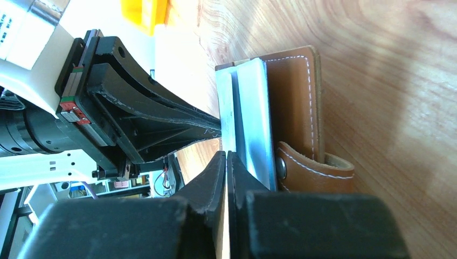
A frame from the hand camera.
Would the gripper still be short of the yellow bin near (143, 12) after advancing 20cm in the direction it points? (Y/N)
Y.
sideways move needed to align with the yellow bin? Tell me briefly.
14.6cm left, approximately.
